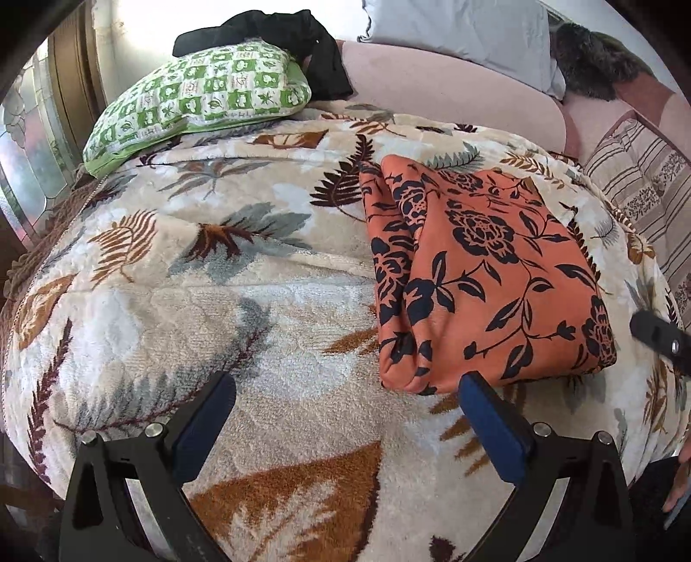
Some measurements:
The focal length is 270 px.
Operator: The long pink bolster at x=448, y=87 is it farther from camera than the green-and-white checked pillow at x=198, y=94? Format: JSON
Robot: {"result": true}
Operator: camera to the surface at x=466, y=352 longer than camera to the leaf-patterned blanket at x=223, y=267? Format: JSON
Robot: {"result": false}
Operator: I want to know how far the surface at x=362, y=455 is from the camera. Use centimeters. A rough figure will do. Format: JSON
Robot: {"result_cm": 15}
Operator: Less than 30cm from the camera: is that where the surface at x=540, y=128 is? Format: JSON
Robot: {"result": false}
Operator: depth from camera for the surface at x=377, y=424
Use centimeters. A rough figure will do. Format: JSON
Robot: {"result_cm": 16}
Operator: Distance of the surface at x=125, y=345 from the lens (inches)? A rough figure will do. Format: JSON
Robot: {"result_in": 7}
